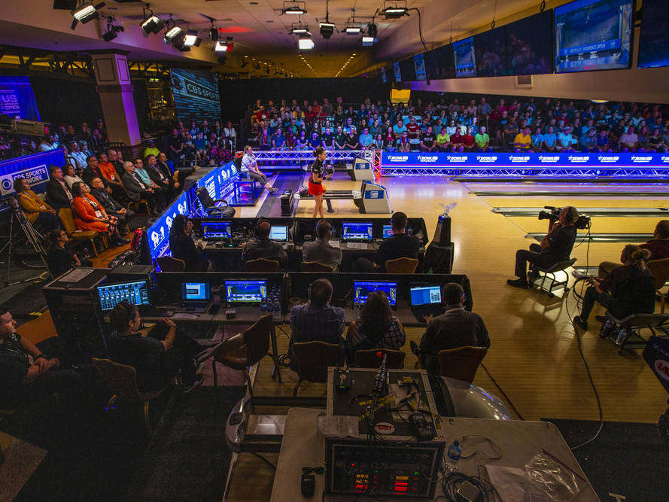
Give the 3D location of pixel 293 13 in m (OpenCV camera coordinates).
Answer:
(-0.97, -5.53, 9.12)

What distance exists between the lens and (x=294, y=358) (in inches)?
155

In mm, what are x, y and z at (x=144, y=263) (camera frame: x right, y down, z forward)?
(-2661, 179, 5433)

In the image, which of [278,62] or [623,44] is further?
[278,62]

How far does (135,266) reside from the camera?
4.57 meters

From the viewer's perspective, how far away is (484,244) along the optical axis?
8270mm

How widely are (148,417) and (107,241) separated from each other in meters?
5.38

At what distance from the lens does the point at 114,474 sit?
126 inches

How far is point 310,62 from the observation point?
30284 mm

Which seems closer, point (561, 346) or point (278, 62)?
point (561, 346)

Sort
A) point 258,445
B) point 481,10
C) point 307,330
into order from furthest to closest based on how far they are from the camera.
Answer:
point 481,10 > point 307,330 > point 258,445

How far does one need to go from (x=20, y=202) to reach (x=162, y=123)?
12.4 m

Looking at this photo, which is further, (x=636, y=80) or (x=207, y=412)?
(x=636, y=80)

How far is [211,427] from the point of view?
3.67 meters

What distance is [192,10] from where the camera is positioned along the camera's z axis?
9.14 m

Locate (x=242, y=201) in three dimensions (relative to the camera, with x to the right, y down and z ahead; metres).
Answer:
(-2.76, -1.49, 11.73)

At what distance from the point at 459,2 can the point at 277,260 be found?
20.8ft

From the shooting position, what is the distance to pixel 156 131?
57.3ft

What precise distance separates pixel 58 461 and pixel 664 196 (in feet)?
50.1

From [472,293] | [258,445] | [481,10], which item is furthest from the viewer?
[481,10]

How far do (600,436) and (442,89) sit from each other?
50.1 feet

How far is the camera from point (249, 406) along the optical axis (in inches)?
118

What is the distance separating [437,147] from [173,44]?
9267 millimetres
